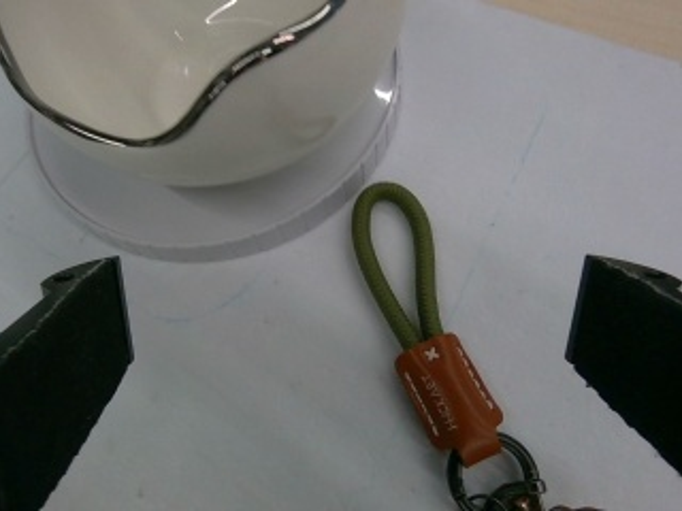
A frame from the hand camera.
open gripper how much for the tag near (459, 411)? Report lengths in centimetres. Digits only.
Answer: 2.3
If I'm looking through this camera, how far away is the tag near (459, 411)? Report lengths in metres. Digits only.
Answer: 0.144
